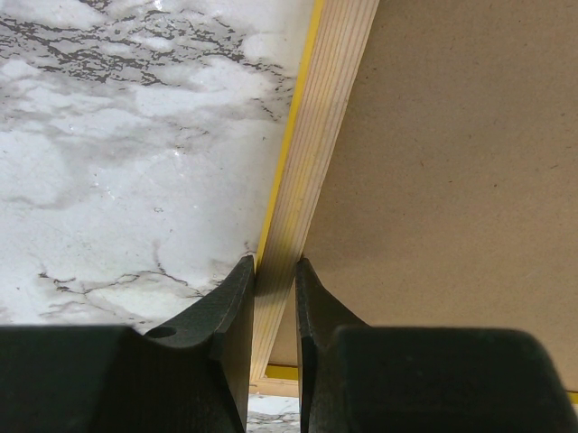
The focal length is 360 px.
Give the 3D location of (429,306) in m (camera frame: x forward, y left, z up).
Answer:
(0.172, -0.067, -0.042)

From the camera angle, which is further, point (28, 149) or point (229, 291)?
point (28, 149)

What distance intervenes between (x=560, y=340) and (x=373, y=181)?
0.493 feet

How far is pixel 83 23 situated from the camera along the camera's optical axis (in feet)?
0.36

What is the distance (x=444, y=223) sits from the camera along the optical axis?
0.479 feet

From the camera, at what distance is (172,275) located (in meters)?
0.16

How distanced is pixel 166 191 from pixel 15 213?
6.2 cm

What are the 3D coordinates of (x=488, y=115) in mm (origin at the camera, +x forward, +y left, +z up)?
(122, -68, 37)

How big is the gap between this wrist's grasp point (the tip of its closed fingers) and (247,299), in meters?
0.04

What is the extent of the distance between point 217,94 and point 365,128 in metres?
0.05

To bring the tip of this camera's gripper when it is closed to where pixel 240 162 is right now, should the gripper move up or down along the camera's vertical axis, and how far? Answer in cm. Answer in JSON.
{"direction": "up", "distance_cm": 4.1}

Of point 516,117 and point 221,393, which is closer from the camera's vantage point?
point 221,393

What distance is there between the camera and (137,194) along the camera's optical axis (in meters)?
0.14

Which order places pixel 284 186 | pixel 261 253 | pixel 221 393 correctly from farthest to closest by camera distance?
1. pixel 261 253
2. pixel 284 186
3. pixel 221 393

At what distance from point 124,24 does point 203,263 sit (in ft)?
0.32

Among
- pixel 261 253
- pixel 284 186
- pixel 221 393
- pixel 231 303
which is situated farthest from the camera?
pixel 261 253

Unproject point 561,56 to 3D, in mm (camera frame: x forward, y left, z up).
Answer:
(114, -87, 53)

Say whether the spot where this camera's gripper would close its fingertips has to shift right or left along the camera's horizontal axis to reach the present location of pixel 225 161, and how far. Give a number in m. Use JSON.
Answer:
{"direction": "left", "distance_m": 0.019}

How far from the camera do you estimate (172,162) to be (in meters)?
0.14

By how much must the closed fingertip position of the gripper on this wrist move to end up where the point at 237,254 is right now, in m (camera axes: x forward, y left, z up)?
(0.011, 0.018, 0.003)

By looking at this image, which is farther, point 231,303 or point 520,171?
point 520,171

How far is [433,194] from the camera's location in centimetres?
13.8

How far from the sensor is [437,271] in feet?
0.53

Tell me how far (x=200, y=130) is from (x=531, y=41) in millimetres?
113

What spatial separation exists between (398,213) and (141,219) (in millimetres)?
106

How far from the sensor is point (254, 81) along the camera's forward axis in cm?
12.2

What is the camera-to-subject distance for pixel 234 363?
0.262ft
